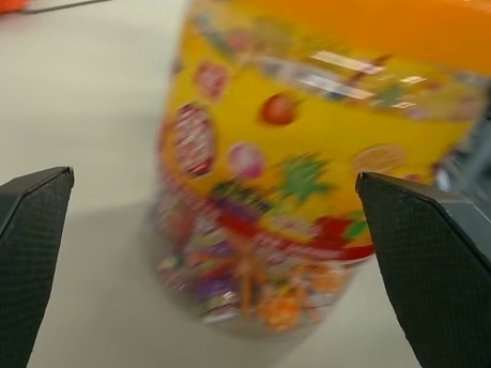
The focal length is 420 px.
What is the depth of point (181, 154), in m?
0.180
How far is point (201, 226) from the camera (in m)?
0.189
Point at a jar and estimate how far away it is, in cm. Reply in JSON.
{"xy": [318, 144], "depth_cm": 14.0}
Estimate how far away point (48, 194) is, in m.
0.088
